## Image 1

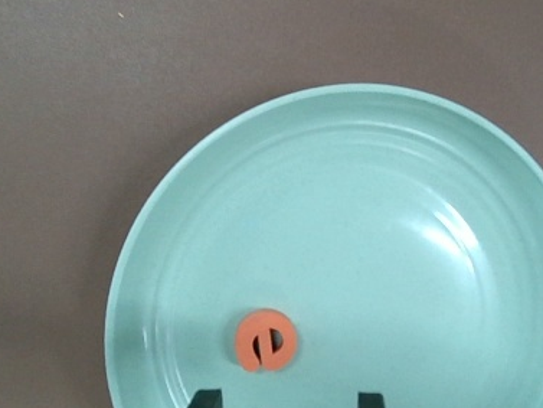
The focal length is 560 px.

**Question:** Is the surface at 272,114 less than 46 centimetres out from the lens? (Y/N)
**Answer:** Y

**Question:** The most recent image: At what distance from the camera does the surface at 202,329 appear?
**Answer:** Approximately 23.1 centimetres

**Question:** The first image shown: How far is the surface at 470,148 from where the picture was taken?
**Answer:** Approximately 22.5 centimetres

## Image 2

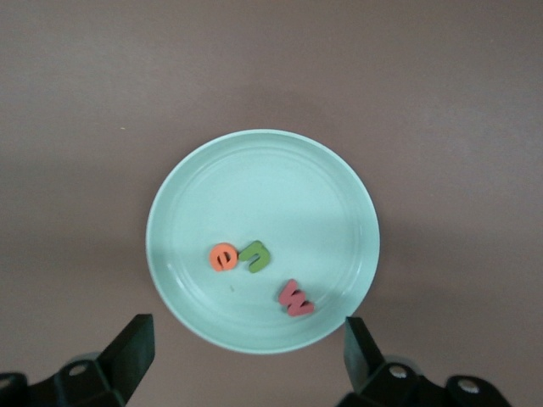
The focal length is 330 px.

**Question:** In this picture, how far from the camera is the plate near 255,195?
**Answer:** Approximately 29.1 centimetres

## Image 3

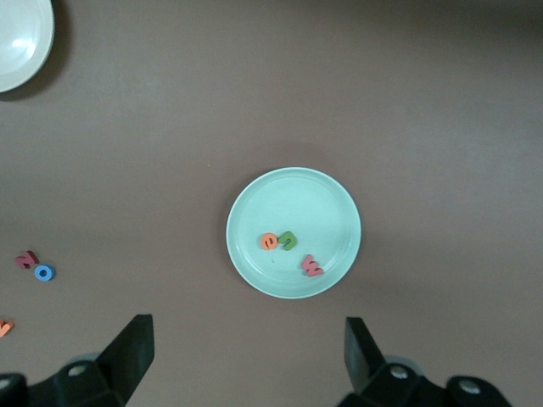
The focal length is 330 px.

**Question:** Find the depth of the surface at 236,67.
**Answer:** Approximately 46.6 centimetres

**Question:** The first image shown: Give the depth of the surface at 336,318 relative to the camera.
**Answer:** Approximately 23.6 centimetres

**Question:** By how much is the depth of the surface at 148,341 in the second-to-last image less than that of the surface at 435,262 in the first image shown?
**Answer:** 9.1 centimetres

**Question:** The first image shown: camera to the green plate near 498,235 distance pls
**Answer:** Approximately 23.3 centimetres

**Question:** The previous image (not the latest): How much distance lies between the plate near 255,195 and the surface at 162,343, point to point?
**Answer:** Approximately 17.7 centimetres

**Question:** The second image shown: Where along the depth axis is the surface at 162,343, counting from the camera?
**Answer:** Approximately 32.3 centimetres

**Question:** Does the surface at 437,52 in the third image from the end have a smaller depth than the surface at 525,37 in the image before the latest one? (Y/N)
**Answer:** Y

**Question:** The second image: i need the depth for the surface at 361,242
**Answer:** Approximately 28.9 centimetres

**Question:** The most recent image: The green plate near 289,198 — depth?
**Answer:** Approximately 49.1 centimetres

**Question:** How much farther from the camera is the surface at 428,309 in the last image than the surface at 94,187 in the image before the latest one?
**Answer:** 24.2 centimetres

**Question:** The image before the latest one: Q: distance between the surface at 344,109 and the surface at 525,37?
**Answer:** Approximately 16.4 centimetres

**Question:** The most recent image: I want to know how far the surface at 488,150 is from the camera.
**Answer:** Approximately 50.2 centimetres

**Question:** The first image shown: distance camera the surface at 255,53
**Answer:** Approximately 23.6 centimetres

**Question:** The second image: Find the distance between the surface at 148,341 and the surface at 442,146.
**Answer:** Approximately 27.7 centimetres

